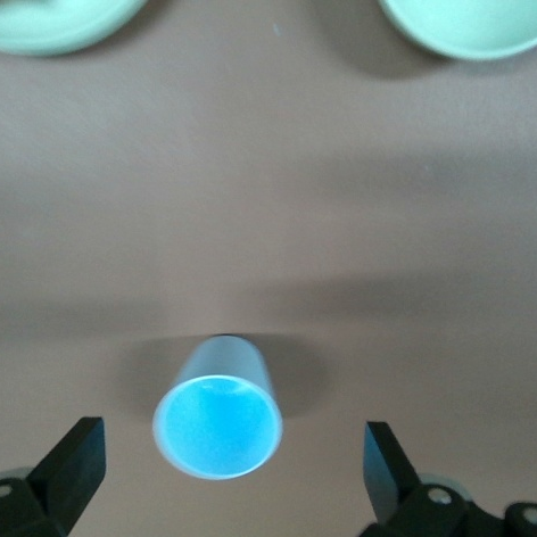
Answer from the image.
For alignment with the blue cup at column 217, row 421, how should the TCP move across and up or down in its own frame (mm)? 24 millimetres left, then 61 millimetres down
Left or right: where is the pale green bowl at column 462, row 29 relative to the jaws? right
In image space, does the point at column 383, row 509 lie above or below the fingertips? below
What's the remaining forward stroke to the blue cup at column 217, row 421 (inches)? 6.5 inches
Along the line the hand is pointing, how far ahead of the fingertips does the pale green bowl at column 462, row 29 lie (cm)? 12.5 centimetres
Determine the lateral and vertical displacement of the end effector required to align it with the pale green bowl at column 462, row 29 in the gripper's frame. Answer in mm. 133 millimetres right, then 206 millimetres up
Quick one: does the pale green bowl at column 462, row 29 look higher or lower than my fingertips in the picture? higher
